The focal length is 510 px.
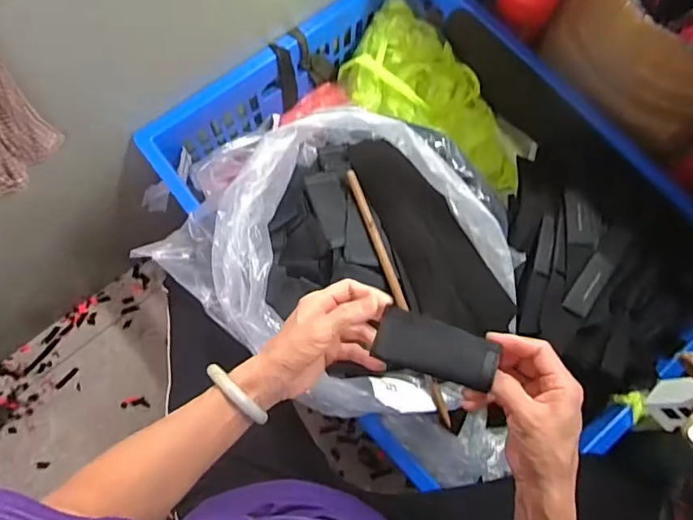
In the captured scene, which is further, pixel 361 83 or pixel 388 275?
pixel 361 83

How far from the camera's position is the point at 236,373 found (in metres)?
0.44

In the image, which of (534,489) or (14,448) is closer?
(534,489)

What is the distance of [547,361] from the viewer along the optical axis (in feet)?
1.38

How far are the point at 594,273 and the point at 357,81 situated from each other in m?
0.55

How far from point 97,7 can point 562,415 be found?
112.9 centimetres

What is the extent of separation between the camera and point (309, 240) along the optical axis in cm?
67.1

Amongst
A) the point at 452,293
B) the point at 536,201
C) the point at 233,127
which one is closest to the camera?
the point at 452,293

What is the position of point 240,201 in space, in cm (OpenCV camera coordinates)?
(-12.2, -6.7, 58.6)

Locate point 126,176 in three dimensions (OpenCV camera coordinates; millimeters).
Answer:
(-506, -191, 1169)

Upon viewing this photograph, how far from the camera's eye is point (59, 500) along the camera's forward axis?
0.38 metres

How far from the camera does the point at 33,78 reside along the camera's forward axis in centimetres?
98.8

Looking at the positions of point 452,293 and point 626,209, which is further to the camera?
point 626,209

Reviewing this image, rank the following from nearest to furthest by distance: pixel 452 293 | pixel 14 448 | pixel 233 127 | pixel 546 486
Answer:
pixel 546 486 → pixel 452 293 → pixel 233 127 → pixel 14 448

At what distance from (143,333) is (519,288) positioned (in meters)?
0.82

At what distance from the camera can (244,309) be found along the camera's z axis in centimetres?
56.9

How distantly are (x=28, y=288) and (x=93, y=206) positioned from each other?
0.23 m

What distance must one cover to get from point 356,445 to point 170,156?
2.261 ft

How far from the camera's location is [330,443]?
3.559 ft

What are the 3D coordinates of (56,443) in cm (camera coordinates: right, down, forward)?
(-60.2, 38.0, 105.6)

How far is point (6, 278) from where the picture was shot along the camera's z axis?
108.5 cm

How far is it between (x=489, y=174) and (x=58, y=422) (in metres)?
1.03

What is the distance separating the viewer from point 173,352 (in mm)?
677
